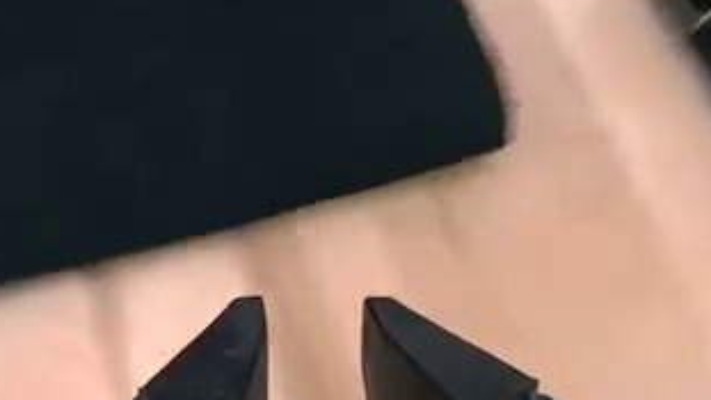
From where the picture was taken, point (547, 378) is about 24.0 cm away.
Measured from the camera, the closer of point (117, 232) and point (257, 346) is point (257, 346).
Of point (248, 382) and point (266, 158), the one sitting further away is point (266, 158).
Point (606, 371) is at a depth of 24.5 cm.
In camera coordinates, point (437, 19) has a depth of 28.2 cm.
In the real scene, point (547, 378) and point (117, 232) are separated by 14.2 cm, point to point.
